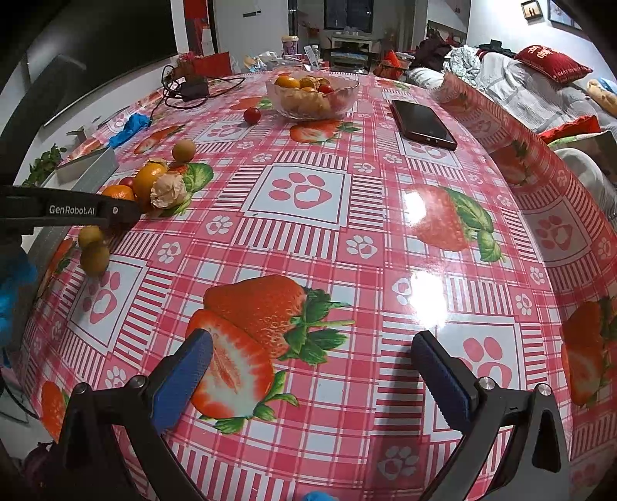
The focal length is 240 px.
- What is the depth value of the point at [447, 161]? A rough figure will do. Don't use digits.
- twenty-two centimetres
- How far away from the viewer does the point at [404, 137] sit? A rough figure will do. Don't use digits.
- twenty-five centimetres
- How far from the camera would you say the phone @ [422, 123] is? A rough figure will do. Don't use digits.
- twenty-six centimetres
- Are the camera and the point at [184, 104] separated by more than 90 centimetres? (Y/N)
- N
